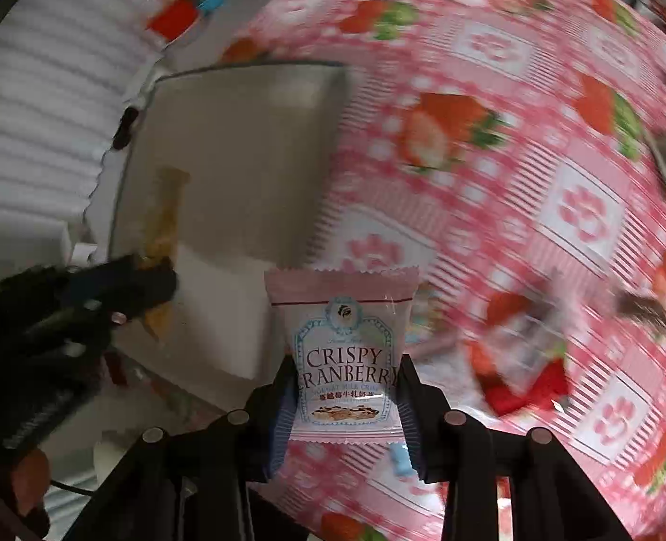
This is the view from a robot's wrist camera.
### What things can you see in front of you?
snack packets, a shallow bin, a patterned cloth, another gripper

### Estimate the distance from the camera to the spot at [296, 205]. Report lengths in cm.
approximately 22.1 centimetres

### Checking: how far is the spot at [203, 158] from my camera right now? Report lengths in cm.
approximately 24.4 centimetres

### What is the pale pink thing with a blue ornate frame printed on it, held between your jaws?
a crispy cranberry snack packet

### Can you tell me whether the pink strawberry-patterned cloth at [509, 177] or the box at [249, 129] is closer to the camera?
the pink strawberry-patterned cloth

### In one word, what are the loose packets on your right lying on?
tablecloth

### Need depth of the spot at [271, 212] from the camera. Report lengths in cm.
approximately 22.5 centimetres

